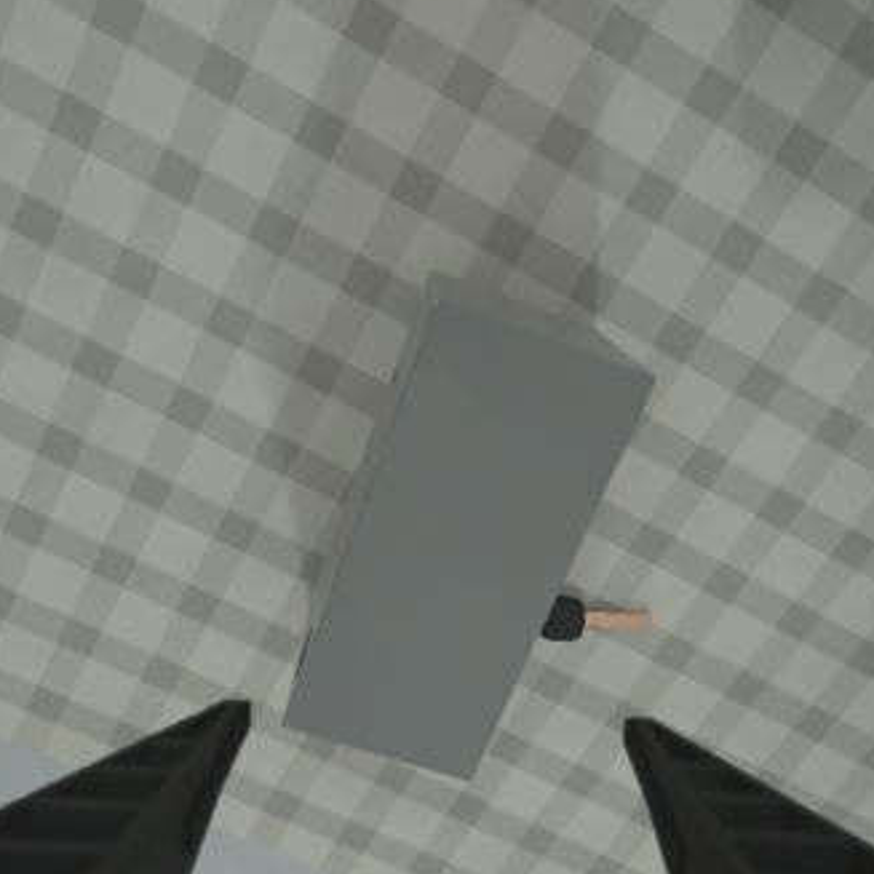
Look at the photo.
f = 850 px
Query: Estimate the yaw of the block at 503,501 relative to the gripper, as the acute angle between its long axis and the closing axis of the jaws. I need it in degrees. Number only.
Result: 71
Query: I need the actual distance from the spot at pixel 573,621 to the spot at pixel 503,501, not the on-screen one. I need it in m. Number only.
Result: 0.12
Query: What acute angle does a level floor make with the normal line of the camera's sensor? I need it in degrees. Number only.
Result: 73
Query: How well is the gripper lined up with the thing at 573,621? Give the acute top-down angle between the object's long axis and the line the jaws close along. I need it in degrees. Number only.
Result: 0
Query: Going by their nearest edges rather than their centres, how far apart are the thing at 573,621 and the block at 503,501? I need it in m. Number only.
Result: 0.02
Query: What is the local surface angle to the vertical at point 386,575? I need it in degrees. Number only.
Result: 90
